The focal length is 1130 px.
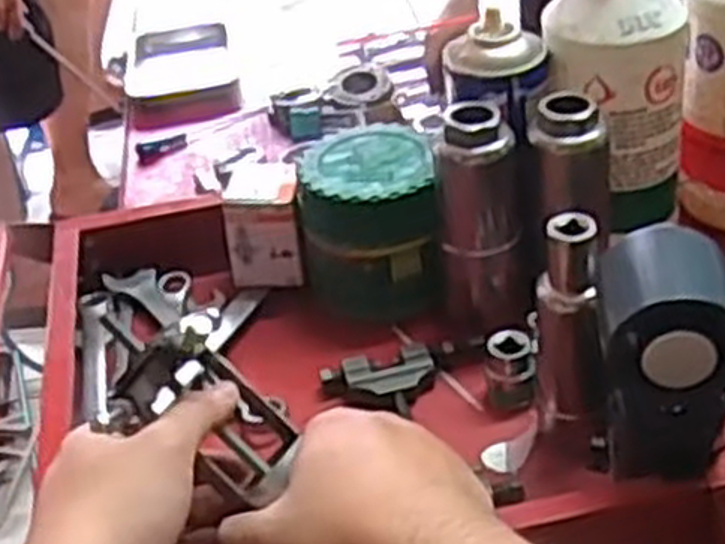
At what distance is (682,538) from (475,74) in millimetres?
304

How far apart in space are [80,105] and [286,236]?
1.560 m

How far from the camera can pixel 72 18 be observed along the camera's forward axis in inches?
83.84

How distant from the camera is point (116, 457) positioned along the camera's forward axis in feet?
1.637

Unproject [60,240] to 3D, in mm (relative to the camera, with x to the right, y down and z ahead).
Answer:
(-208, -22, 786)

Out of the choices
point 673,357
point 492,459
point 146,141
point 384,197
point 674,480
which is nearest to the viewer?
point 673,357

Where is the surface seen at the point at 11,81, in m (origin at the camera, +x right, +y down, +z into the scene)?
(-0.542, -0.294, 1.746)

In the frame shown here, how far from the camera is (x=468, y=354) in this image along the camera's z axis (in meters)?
0.707

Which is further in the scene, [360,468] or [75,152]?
[75,152]

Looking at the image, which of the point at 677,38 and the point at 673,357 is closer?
the point at 673,357

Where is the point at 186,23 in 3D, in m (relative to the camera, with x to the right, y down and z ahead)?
(-0.427, -0.604, 2.732)

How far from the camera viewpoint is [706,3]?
72.2 cm

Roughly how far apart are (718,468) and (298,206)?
0.324m

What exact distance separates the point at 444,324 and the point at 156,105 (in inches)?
67.39

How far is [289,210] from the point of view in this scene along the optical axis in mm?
748

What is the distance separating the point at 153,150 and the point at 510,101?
154.5cm

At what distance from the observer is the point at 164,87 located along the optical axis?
239.5 cm

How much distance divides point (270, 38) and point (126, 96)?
355 millimetres

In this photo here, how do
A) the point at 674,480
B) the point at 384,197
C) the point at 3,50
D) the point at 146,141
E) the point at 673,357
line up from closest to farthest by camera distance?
1. the point at 673,357
2. the point at 674,480
3. the point at 384,197
4. the point at 3,50
5. the point at 146,141

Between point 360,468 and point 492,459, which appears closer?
point 360,468

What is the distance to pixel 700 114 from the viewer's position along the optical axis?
757 mm

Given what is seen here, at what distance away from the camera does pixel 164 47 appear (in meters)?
2.519

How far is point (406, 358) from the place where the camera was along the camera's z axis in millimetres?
702
